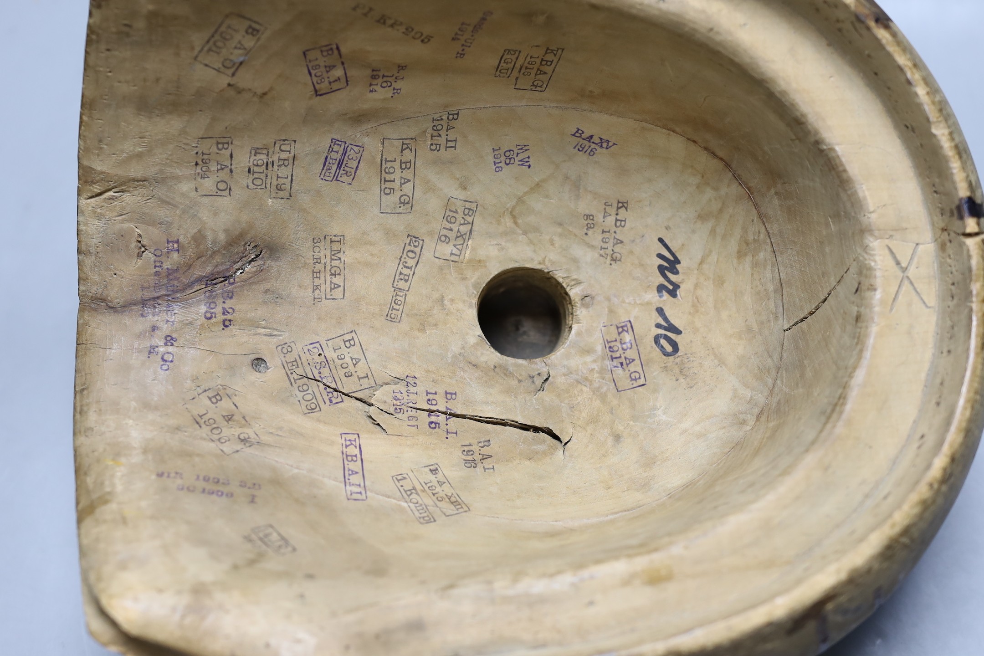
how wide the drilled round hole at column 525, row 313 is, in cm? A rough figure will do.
around 3 centimetres

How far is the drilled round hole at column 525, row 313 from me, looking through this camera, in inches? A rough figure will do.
around 15 inches

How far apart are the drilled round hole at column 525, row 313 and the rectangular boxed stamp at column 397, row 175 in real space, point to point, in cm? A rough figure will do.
around 6 centimetres

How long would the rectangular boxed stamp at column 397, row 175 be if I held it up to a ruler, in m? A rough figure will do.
around 0.02 metres

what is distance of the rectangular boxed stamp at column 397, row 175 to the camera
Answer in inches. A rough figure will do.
around 14 inches

